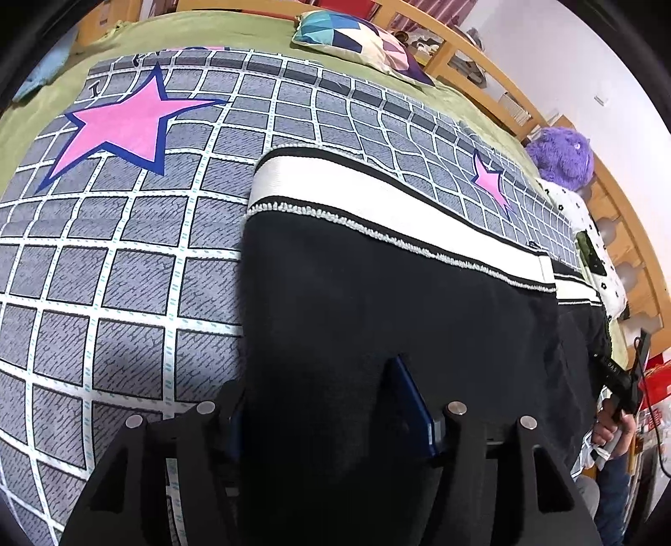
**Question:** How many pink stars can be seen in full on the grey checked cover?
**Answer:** Two full pink stars can be seen on it.

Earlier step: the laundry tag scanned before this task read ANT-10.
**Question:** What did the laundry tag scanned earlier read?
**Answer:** The laundry tag read ANT-10.

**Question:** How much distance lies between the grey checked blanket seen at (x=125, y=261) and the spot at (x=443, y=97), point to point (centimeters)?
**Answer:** 87.1

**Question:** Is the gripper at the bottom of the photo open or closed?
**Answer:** The gripper is open.

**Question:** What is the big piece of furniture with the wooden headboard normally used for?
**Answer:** Sleeping on

